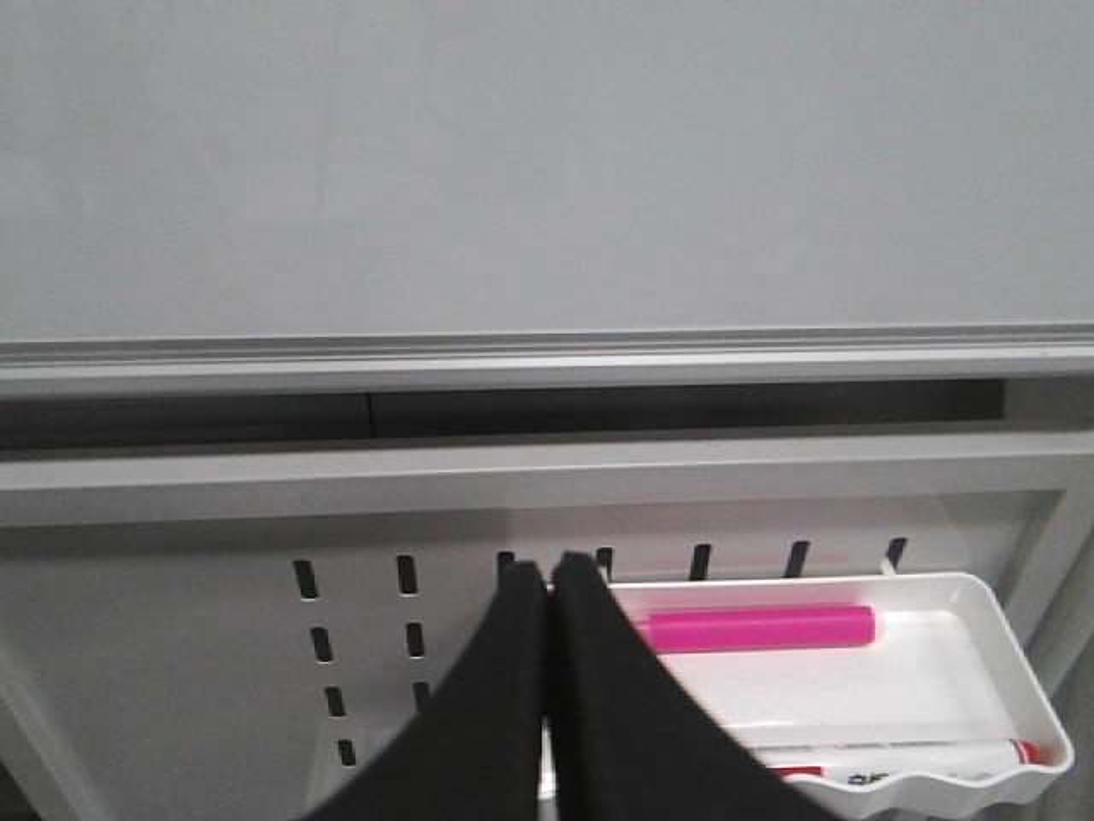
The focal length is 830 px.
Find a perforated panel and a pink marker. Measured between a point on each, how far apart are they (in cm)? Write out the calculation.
Perforated panel: pixel (257, 582), depth: about 34.2 cm
Pink marker: pixel (761, 628), depth: about 34.5 cm
Gap across the image: about 20.7 cm
Depth gap = 34.5 - 34.2 = 0.3 cm
Distance = sqrt(gap across the image^2 + depth gap^2) = sqrt(20.7^2 + 0.3^2) = 20.7 cm
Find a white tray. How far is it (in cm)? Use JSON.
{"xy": [1009, 686], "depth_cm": 32.6}
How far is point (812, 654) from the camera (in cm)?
34.4
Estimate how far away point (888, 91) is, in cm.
23.3
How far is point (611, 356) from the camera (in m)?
0.273
